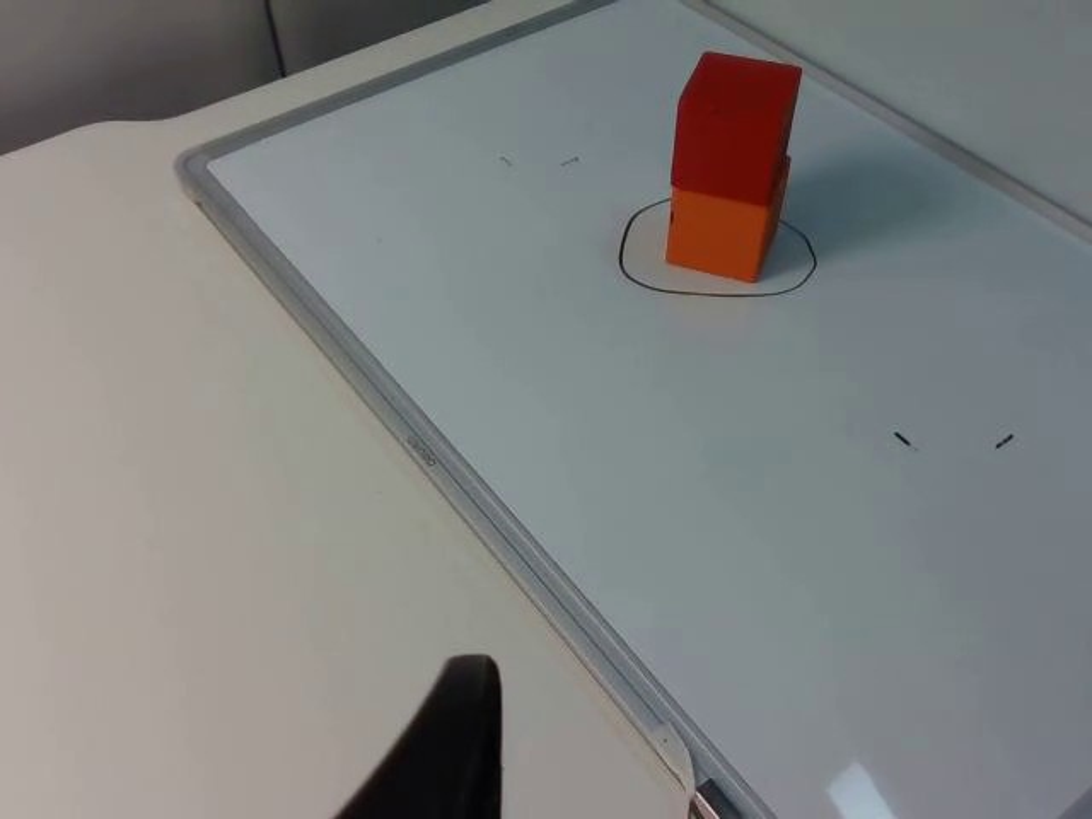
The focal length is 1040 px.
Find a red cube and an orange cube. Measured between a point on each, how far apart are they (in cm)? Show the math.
Red cube: at (734, 116), depth ≈ 49.8 cm
Orange cube: at (726, 231), depth ≈ 54.5 cm
Offset across the image ≈ 4.5 cm
Depth offset = 54.5 − 49.8 = 4.7 cm
Straight-line distance = √(offset across the image² + depth offset²) = √(4.5² + 4.7²) = 6.5 cm
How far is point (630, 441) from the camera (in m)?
0.497
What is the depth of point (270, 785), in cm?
39.6
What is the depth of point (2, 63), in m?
0.689
